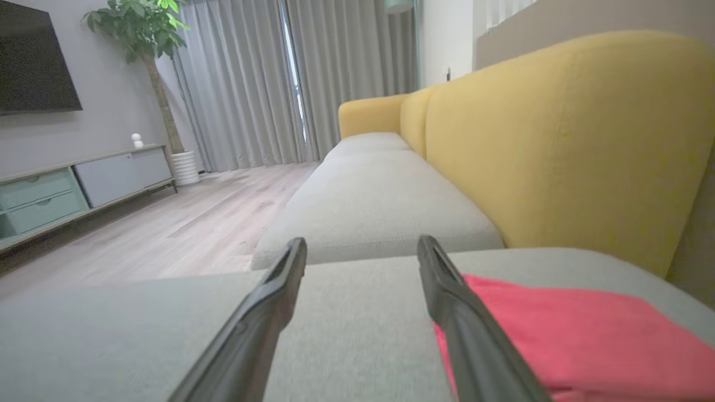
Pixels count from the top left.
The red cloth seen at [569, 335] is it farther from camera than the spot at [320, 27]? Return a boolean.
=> False
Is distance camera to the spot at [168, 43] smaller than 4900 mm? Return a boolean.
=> True
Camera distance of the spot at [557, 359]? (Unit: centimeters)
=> Roughly 19.2 cm
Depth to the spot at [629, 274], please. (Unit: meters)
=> Roughly 0.347 m
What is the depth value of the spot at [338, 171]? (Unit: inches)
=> Roughly 43.2 in
